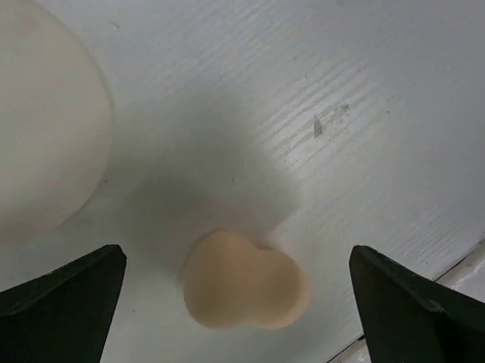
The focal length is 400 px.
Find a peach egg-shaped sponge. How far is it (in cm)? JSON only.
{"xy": [243, 282], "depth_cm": 16.1}
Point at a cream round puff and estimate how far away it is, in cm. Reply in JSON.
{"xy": [0, 112], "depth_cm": 14.0}
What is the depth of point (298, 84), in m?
0.163
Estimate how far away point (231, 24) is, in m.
0.148
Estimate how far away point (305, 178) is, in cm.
18.0
